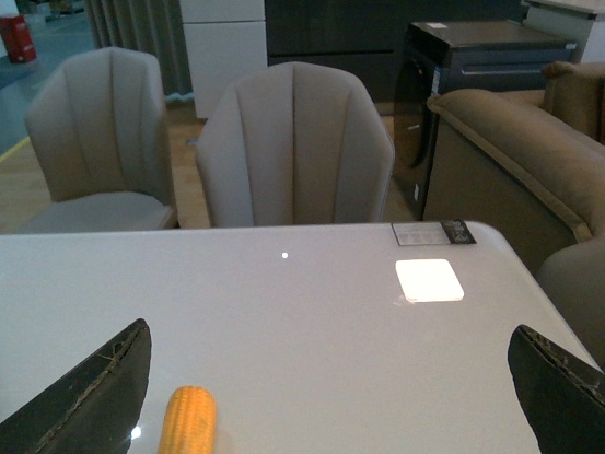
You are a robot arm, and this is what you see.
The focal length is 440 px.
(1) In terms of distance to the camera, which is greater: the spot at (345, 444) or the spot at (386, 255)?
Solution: spot at (386, 255)
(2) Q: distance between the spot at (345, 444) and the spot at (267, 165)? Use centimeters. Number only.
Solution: 71.6
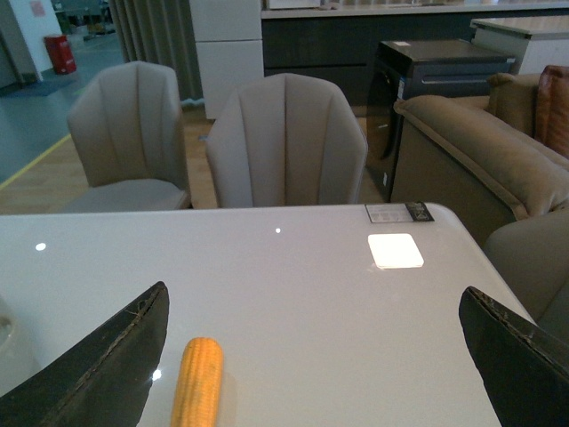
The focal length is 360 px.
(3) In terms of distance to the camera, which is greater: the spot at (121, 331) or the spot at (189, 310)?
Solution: spot at (189, 310)
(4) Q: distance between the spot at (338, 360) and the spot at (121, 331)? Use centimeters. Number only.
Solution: 45.5
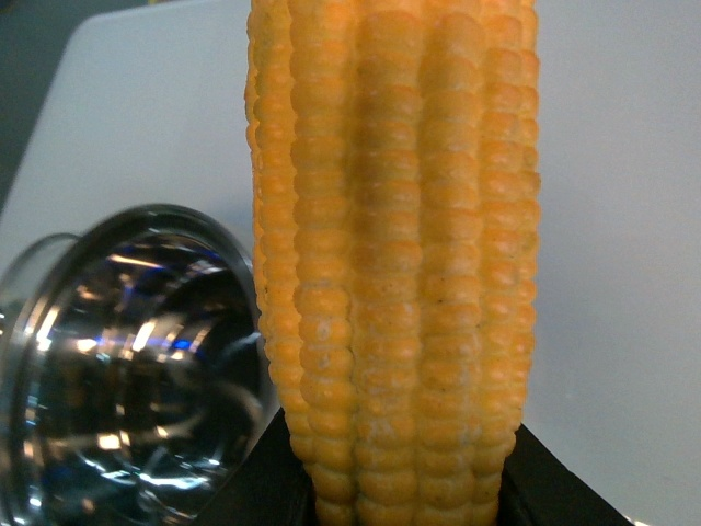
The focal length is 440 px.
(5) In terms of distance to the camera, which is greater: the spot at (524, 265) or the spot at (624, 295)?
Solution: spot at (624, 295)
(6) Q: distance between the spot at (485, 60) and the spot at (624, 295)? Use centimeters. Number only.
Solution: 29.8
